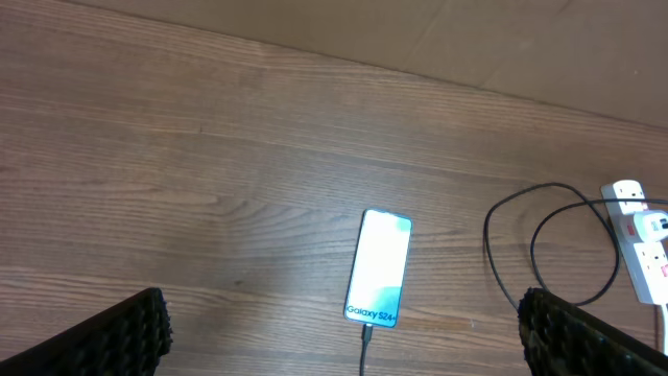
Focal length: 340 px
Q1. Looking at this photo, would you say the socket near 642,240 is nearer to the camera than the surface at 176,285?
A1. No.

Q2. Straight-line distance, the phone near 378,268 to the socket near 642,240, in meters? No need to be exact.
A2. About 0.44 m.

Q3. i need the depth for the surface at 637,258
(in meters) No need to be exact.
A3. About 0.56 m.

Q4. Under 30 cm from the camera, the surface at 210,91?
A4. No.

